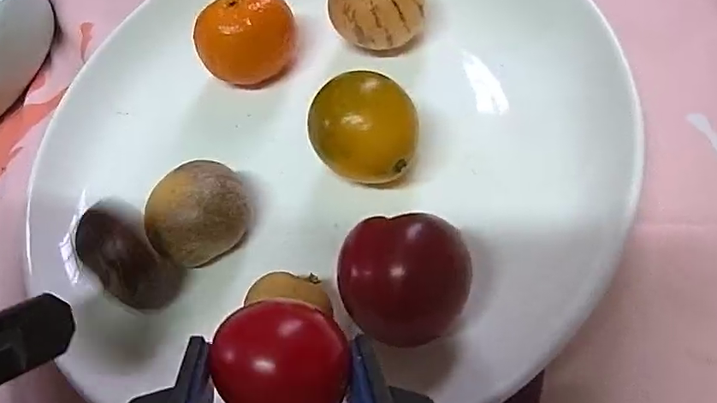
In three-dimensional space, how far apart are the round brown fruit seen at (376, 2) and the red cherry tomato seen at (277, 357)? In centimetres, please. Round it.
They're about 15 centimetres apart.
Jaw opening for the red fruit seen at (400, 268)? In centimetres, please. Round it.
Roughly 4 centimetres.
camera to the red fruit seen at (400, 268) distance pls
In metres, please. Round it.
That's 0.14 metres.
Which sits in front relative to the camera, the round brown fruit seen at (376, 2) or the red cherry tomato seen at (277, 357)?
the red cherry tomato
